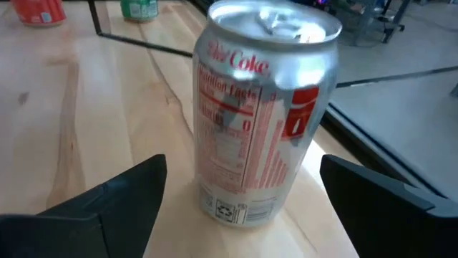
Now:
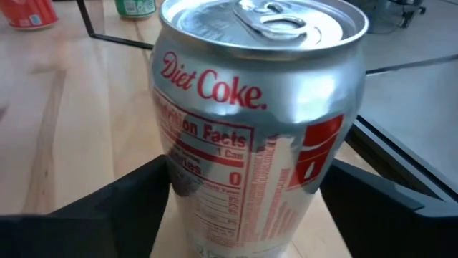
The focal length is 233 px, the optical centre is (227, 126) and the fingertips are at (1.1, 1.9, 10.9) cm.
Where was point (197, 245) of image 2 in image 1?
[207, 196]
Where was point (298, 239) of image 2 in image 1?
[289, 205]
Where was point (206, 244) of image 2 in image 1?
[216, 192]
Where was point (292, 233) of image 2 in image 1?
[284, 193]
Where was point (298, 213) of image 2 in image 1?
[288, 166]
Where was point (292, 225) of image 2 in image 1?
[283, 179]
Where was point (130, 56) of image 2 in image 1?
[137, 54]
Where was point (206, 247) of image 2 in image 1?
[215, 196]
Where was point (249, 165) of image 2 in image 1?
[257, 114]
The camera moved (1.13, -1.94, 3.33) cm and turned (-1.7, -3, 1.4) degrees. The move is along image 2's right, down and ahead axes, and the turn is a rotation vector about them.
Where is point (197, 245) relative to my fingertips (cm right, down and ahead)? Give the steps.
In image 1: (207, 196)
Lens distortion: small
With the camera's turn undone = (207, 196) rotated by (1.7, 3, -1.4) degrees = (221, 189)
Parallax in y = 189 − 245 = -56 px
Pixels from centre = 189 − 126 = 63 px
Depth = (focal length × move down − pixels from centre × move ahead) ÷ parallax = (233 × (-1.94) − 63 × 3.33) ÷ (-56) = (-452.02 − 209.79) ÷ (-56) = -661.81 ÷ (-56) = 11.8 cm
Right of the camera = (x − centre x) × depth ÷ focal length = (197 − 227) × 11.8 ÷ 233 = -1.5 cm
Down from the camera = (y − centre y) × depth ÷ focal length = (245 − 126) × 11.8 ÷ 233 = 6.0 cm
From the fingertips = (right, down, depth) − fingertips = (-1.5, 6.0, 11.8) − (1.1, 1.9, 10.9) = (-2.6, 4.1, 0.9) cm
Is that point where the fingertips would close? no
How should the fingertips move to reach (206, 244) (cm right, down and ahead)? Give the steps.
In image 1: (216, 192)
Lens distortion: small
With the camera's turn undone = (216, 192) rotated by (1.7, 3, -1.4) degrees = (230, 185)
Parallax in y = 185 − 244 = -59 px
Pixels from centre = 185 − 126 = 59 px
Depth = (focal length × move down − pixels from centre × move ahead) ÷ parallax = (233 × (-1.94) − 59 × 3.33) ÷ (-59) = (-452.02 − 196.47) ÷ (-59) = -648.49 ÷ (-59) = 11.0 cm
Right of the camera = (x − centre x) × depth ÷ focal length = (206 − 227) × 11.0 ÷ 233 = -1.0 cm
Down from the camera = (y − centre y) × depth ÷ focal length = (244 − 126) × 11.0 ÷ 233 = 5.6 cm
From the fingertips = (right, down, depth) − fingertips = (-1.0, 5.6, 11.0) − (1.1, 1.9, 10.9) = (-2.1, 3.7, 0.1) cm
Is that point where the fingertips would close? no
